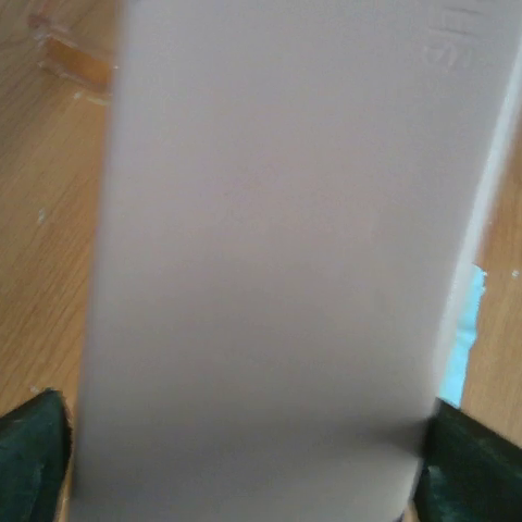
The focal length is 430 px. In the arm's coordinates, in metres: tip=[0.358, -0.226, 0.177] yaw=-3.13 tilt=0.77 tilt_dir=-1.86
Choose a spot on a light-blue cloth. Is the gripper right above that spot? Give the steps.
Light-blue cloth: at (456, 370)
Where the gripper would land: (232, 418)
Error right in the image ~ 0.219 m
Error up in the image ~ 0.019 m
Image right, in the arm's axes = (cos(yaw), sin(yaw)) = (cos(-3.13), sin(-3.13)) = (-1.000, -0.012)
Image up, in the arm's axes = (-sin(yaw), cos(yaw)) = (0.012, -1.000)
Move = error right * image right + error up * image up = 0.219 * (-1.000, -0.012) + 0.019 * (0.012, -1.000) = (-0.219, -0.022) m
New position = tip + move = (0.358, -0.226) + (-0.219, -0.022) = (0.139, -0.248) m
Length of the move = sqrt((-0.219)**2 + (-0.022)**2) = 0.220 m
Lined up (within 0.02 m)? 0.220 >= 0.02, so no
